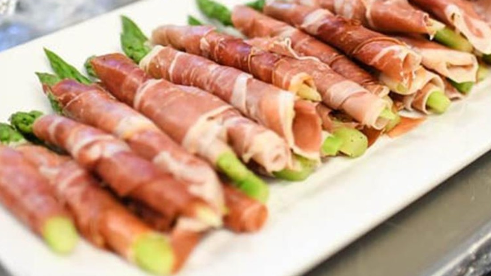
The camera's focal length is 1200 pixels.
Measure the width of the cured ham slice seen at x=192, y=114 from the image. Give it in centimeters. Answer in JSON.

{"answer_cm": 3.3}

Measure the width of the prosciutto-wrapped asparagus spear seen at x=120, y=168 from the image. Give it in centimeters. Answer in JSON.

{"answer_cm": 2.3}

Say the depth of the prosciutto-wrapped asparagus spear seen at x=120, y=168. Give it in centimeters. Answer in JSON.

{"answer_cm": 66.6}

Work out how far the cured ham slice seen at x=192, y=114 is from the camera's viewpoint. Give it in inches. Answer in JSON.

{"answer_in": 27.7}

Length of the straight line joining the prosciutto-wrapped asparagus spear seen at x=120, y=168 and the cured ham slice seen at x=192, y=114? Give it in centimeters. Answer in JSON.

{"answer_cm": 5.8}

